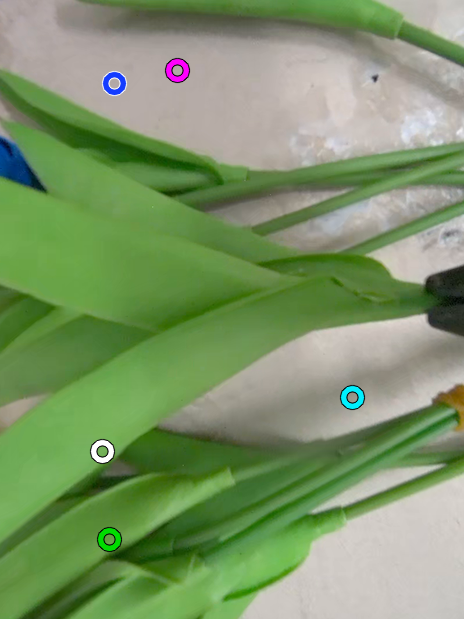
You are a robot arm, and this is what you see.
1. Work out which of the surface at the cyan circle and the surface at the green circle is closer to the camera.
the surface at the green circle
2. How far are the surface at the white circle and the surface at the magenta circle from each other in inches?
approx. 5.4in
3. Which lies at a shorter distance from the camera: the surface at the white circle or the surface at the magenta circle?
the surface at the white circle
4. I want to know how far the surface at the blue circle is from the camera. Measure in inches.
approx. 5.9in
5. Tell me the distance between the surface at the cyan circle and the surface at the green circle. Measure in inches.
approx. 3.7in
